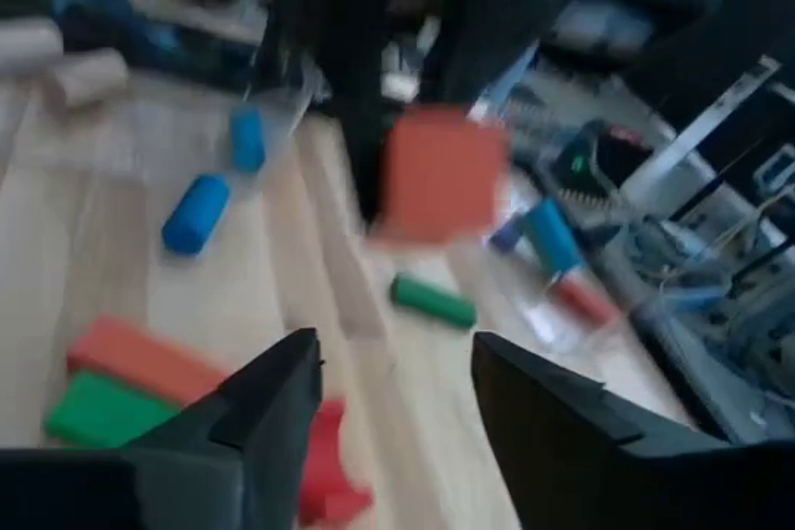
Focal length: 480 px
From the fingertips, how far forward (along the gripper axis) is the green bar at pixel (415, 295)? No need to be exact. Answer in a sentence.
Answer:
Projected onto the approach axis, the distance from the fingertips to the green bar at pixel (415, 295) comes to 256 mm.
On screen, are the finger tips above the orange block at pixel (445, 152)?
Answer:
No.
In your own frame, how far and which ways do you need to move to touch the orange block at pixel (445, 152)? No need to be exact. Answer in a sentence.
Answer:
The fingertips will meet the orange block at pixel (445, 152) after a gripper-frame move of 13 mm to the right, 40 mm up and 32 mm forward.
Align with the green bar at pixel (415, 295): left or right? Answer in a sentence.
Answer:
In this image, the green bar at pixel (415, 295) sits on the gripper's right.
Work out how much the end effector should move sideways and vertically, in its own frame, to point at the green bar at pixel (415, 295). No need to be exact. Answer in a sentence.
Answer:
To center the green bar at pixel (415, 295) on the tool axis, the gripper moves 39 mm to the right and 101 mm down.
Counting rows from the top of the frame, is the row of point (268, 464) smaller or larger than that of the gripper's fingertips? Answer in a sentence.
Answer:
The row number is larger for point (268, 464).
